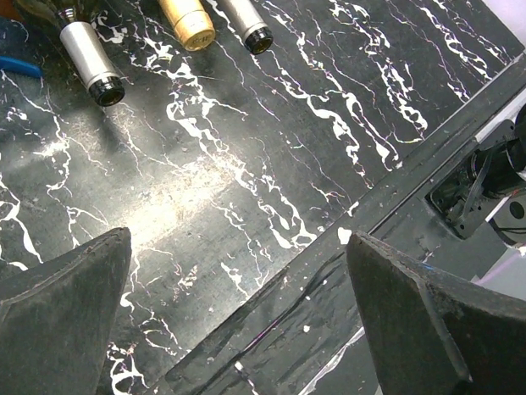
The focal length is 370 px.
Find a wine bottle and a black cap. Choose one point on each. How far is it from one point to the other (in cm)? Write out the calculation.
Wine bottle: pixel (56, 8), depth ≈ 30.6 cm
Black cap: pixel (106, 90), depth ≈ 29.8 cm
Gap in the image plane ≈ 8.5 cm
Depth gap = 30.6 - 29.8 = 0.8 cm
Distance = sqrt(gap in the image plane^2 + depth gap^2) = sqrt(8.5^2 + 0.8^2) = 8.5 cm
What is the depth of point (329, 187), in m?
0.42
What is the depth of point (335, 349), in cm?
37.2
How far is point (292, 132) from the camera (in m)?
0.43
